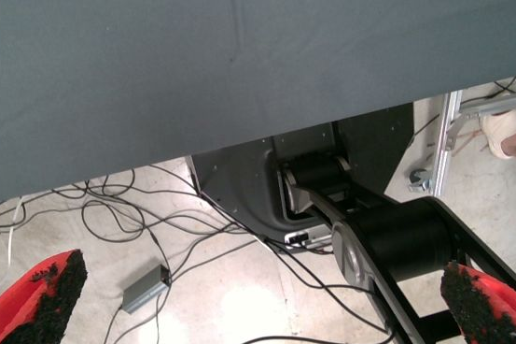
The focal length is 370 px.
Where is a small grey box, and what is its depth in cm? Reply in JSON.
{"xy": [153, 282], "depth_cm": 144.7}
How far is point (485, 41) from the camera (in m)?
0.294
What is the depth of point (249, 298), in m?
1.662
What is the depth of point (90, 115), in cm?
26.7
